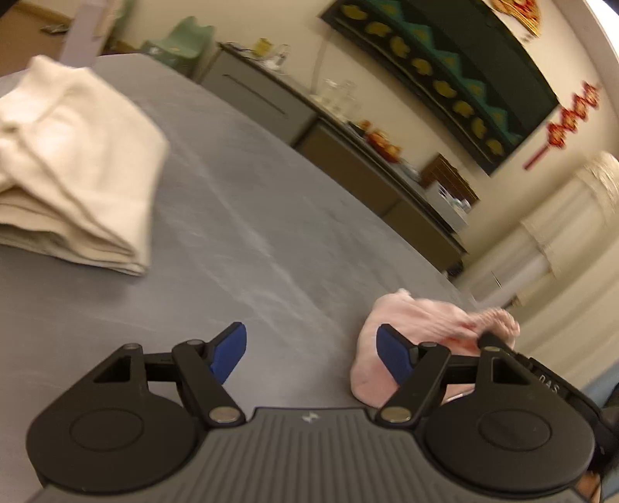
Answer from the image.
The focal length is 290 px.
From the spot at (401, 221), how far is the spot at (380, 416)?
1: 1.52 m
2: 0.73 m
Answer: 1
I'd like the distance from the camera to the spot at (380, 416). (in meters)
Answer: 0.06 m.
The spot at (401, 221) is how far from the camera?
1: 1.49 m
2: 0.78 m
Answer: 1
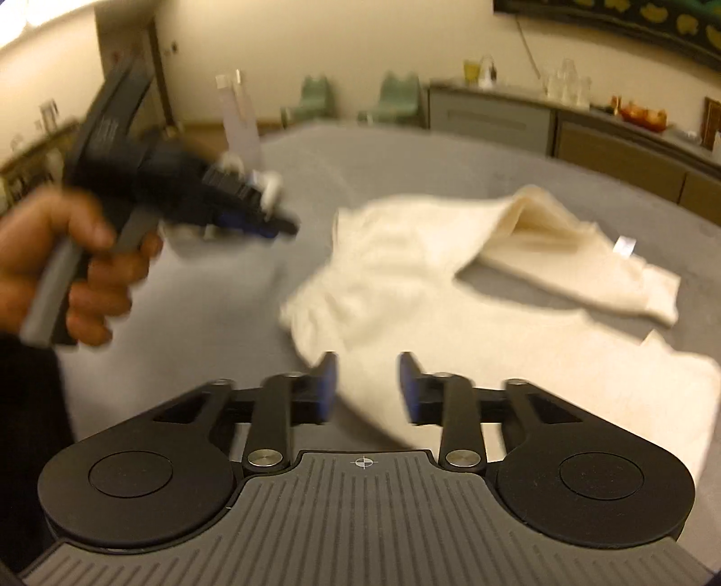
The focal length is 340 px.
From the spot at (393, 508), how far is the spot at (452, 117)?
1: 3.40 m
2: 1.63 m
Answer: 2
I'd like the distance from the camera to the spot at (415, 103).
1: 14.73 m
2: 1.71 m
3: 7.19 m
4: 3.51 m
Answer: 2
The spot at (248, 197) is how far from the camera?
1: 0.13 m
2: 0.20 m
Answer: 2
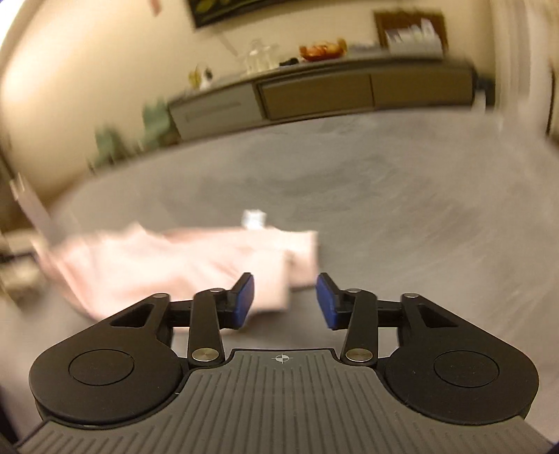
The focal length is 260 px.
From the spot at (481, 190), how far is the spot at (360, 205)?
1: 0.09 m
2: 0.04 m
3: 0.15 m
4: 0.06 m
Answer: 3
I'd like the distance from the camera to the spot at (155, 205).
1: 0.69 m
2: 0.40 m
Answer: 2
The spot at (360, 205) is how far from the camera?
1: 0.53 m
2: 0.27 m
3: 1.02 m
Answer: 2
